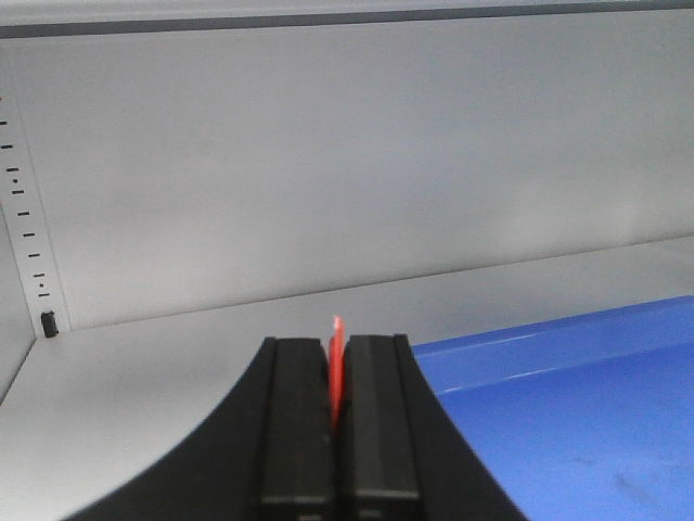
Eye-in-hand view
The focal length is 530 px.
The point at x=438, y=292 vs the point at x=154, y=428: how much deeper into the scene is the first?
Approximately 17.7 cm
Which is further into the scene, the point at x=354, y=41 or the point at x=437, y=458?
The point at x=354, y=41
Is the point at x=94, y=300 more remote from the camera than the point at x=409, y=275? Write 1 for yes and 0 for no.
0
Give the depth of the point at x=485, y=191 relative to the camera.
Approximately 59.0 cm
